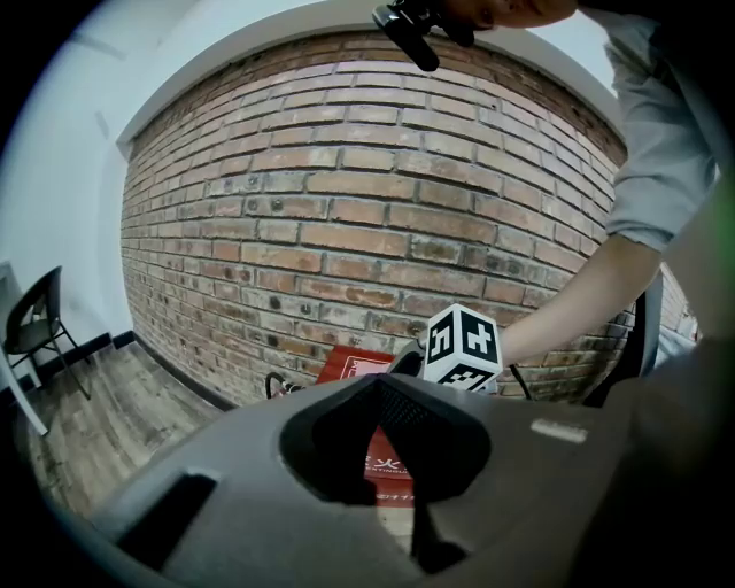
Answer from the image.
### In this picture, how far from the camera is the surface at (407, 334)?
Depth: 39.5 centimeters.

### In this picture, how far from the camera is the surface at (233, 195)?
Depth: 35.7 centimeters.

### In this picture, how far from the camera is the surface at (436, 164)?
Depth: 30.1 centimeters.

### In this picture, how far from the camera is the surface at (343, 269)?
Depth: 37.4 centimeters.

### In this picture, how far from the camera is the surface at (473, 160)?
Depth: 28.8 centimeters.

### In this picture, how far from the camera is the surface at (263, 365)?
Depth: 47.6 centimeters.

